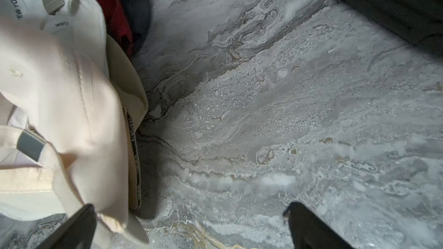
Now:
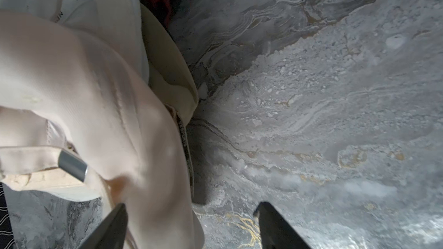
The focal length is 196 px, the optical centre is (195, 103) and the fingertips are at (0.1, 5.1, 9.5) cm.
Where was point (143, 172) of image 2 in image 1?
[93, 141]
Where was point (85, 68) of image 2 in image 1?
[60, 52]
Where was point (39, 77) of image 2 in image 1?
[28, 52]
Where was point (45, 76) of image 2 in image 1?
[32, 52]
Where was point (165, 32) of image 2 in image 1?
[126, 57]
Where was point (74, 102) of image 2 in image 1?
[48, 71]
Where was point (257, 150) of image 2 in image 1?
[199, 158]
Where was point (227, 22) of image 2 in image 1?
[178, 58]
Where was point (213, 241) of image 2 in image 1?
out of view
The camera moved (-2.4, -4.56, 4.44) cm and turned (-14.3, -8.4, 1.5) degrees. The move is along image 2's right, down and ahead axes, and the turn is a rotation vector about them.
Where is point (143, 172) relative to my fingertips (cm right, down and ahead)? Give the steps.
In image 1: (93, 141)
Lens distortion: small
With the camera's turn undone = (93, 141) rotated by (14.3, 8.4, -1.5) degrees = (129, 93)
Shift in y = 93 − 172 = -79 px
Pixels from centre = 93 − 103 = -10 px
Depth = (focal length × move down − pixels from centre × move ahead) ÷ shift = (196 × (-4.56) − (-10) × 4.44) ÷ (-79) = (-893.76 − (-44.4)) ÷ (-79) = -849.36 ÷ (-79) = 10.8 cm
Right of the camera ≈ -2.8 cm
Down from the camera ≈ 3.5 cm
Offset = (right, down, depth) − fingertips = (-2.8, 3.5, 10.8) − (0.1, 5.1, 9.5) = (-2.9, -1.6, 1.3) cm
Is that point where the fingertips would close? no
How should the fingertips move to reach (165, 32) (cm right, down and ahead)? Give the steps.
In image 1: (126, 57)
Lens distortion: small
With the camera's turn undone = (126, 57) rotated by (14.3, 8.4, -1.5) degrees = (150, 6)
Shift in y = 6 − 32 = -26 px
Pixels from centre = 6 − 103 = -97 px
Depth = (focal length × move down − pixels from centre × move ahead) ÷ shift = (196 × (-4.56) − (-97) × 4.44) ÷ (-26) = (-893.76 − (-430.68)) ÷ (-26) = -463.08 ÷ (-26) = 17.8 cm
Right of the camera ≈ -2.7 cm
Down from the camera ≈ -6.0 cm
Offset = (right, down, depth) − fingertips = (-2.7, -6.0, 17.8) − (0.1, 5.1, 9.5) = (-2.8, -11.1, 8.3) cm
Is that point where the fingertips would close? no
